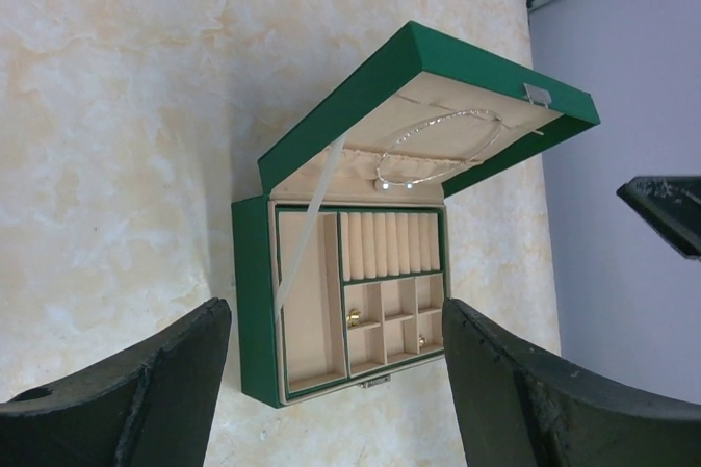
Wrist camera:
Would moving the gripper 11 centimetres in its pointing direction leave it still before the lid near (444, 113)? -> yes
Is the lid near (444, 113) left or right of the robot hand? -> right
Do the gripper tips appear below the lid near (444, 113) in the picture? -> yes
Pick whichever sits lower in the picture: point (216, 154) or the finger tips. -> the finger tips
